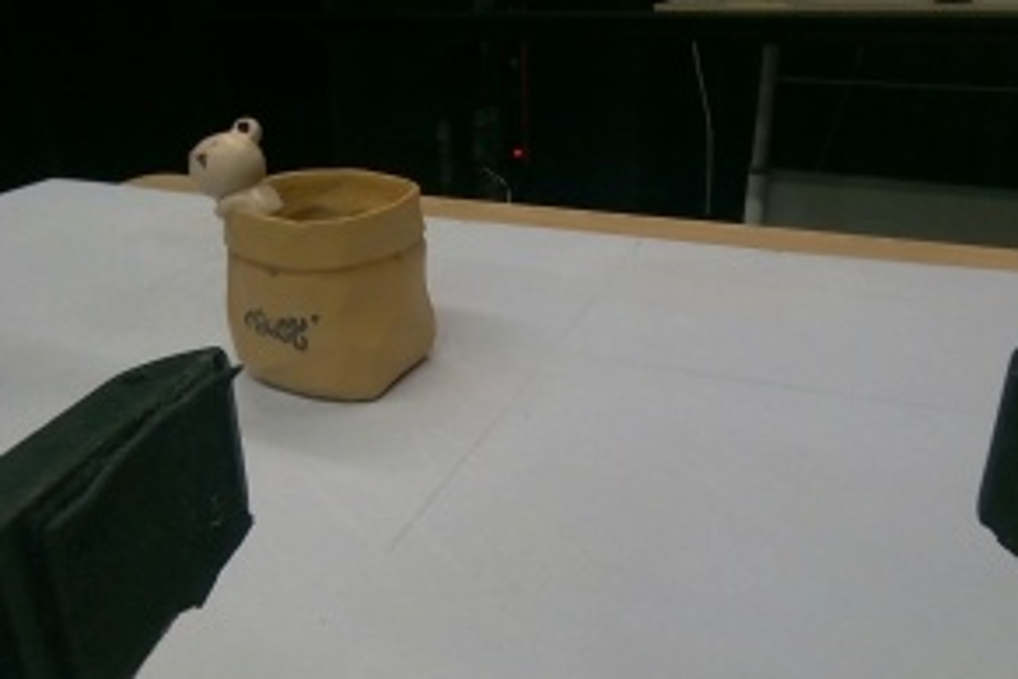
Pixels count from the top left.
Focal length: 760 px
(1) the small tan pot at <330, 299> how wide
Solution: 7.7 centimetres.
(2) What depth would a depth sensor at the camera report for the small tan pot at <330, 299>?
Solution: 28.4 centimetres.
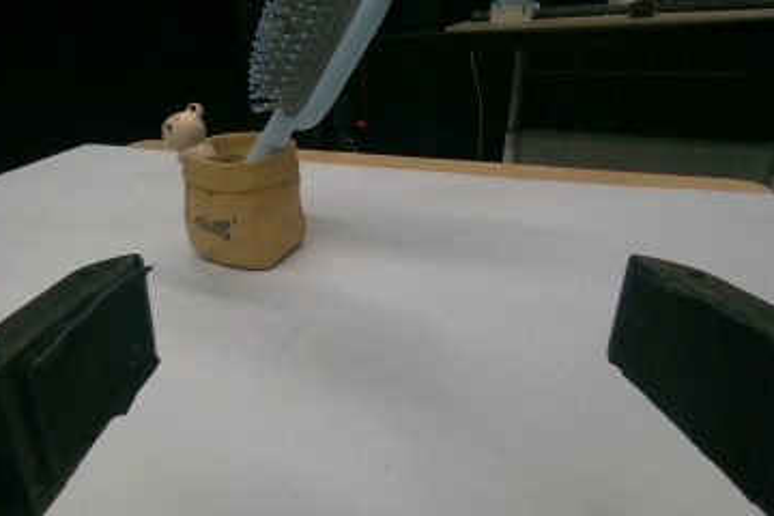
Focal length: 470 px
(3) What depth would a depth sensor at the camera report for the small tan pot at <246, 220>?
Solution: 30.0 centimetres.
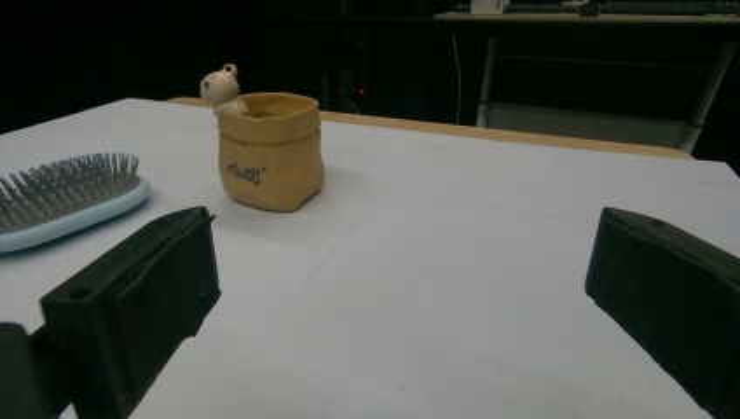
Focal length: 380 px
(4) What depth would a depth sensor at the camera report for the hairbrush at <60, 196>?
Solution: 28.3 centimetres.
